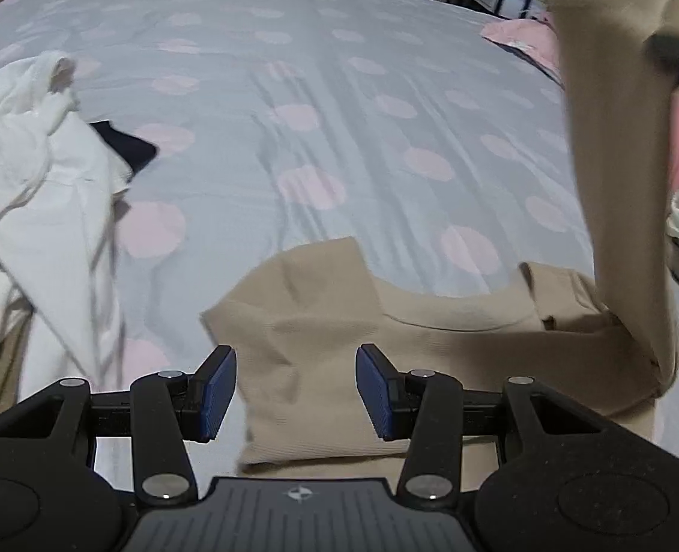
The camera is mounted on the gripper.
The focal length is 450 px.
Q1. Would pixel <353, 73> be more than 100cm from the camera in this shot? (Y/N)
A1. N

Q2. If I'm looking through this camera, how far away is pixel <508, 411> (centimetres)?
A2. ~8.7cm

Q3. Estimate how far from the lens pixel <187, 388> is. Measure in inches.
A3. ~3.9in

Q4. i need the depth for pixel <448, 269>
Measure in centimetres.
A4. ~43.4cm

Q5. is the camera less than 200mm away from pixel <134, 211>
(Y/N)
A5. N

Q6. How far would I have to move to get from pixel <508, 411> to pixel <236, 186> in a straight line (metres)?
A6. ~0.396m

